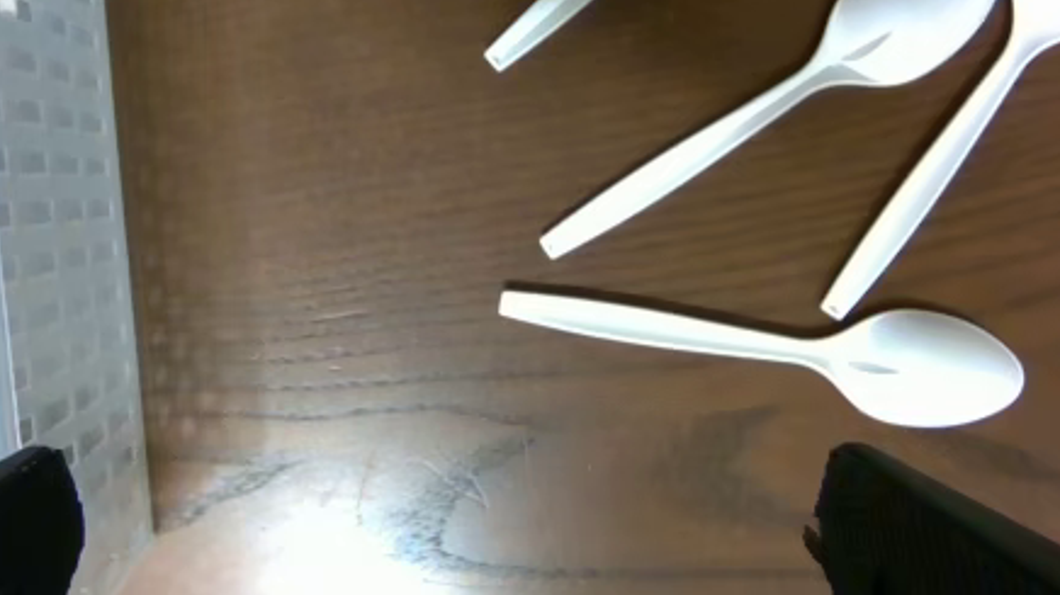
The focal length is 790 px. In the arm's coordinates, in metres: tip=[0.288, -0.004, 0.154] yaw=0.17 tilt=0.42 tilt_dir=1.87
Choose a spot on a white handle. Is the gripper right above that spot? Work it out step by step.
White handle: pixel (647, 185)
Going straight down, the gripper lands at: (463, 322)
Offset right in the image ≈ 0.059 m
Offset up in the image ≈ 0.046 m
Image right, in the arm's axes = (cos(yaw), sin(yaw)) = (cos(0.17), sin(0.17)) = (0.986, 0.169)
Image up, in the arm's axes = (-sin(yaw), cos(yaw)) = (-0.169, 0.986)
Move = offset right · image right + offset up · image up = 0.059 · (0.986, 0.169) + 0.046 · (-0.169, 0.986) = (0.050, 0.055) m
Goal = tip + move = (0.288, -0.004) + (0.050, 0.055) = (0.338, 0.051) m
Distance to move = √(0.050² + 0.055²) = 0.074 m
Lined up (within 0.02 m)? 0.074 ≥ 0.02, so no
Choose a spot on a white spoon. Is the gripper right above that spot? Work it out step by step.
White spoon: pixel (929, 375)
Going straight down, the gripper lands at: (463, 322)
Offset right in the image ≈ 0.149 m
Offset up in the image ≈ -0.013 m
Image right, in the arm's axes = (cos(yaw), sin(yaw)) = (cos(0.17), sin(0.17)) = (0.986, 0.169)
Image up, in the arm's axes = (-sin(yaw), cos(yaw)) = (-0.169, 0.986)
Move = offset right · image right + offset up · image up = 0.149 · (0.986, 0.169) + (-0.013) · (-0.169, 0.986) = (0.149, 0.012) m
Goal = tip + move = (0.288, -0.004) + (0.149, 0.012) = (0.437, 0.008) m
Distance to move = √(0.149² + 0.012²) = 0.149 m
Lined up (within 0.02 m)? 0.149 ≥ 0.02, so no
